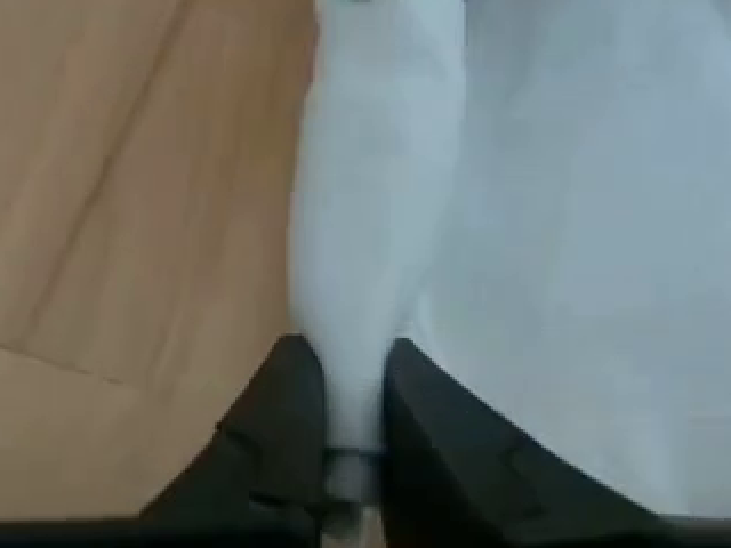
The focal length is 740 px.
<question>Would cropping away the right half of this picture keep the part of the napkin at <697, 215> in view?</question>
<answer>no</answer>
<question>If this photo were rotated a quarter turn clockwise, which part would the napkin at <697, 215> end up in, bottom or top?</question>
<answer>bottom</answer>
